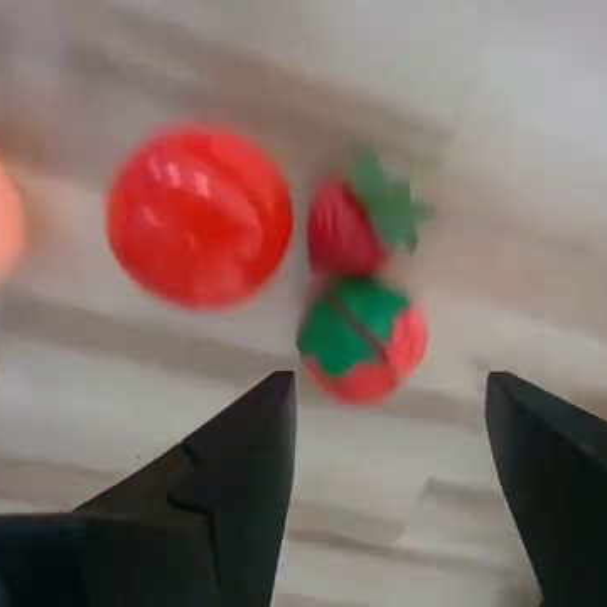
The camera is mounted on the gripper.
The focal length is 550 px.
Which way would a fan aimed from the strawberry seen at (368, 213) at the red tomato seen at (199, 204) push the air, left or right as seen by the camera?
A) right B) left
B) left
From the viewpoint of someone looking back toward the camera, is the red tomato seen at (199, 204) on their left or right?
A) left B) right
B) right
